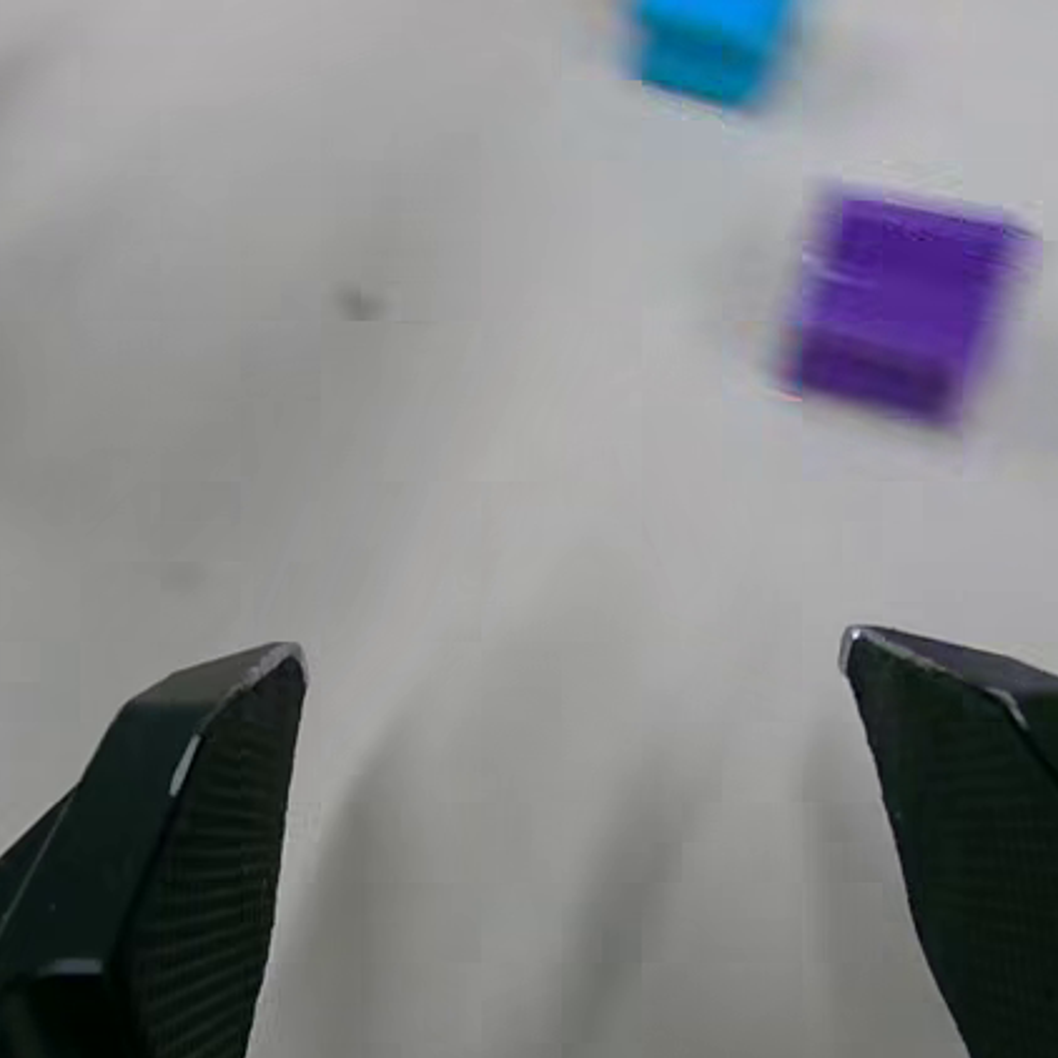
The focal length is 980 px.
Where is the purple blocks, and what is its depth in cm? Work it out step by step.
Pixel: (901, 299)
Endpoints: (875, 410), (929, 198)
Apparent size = √((929 − 875)² + (410 − 198)²) = 219 px
Real size ≈ 3.4 cm
Depth = focal length × real size / apparent size = 980 × 3.4 / 219 = 15.2 cm
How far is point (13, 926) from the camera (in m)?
0.060
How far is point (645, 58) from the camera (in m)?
0.216
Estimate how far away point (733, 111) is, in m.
0.212
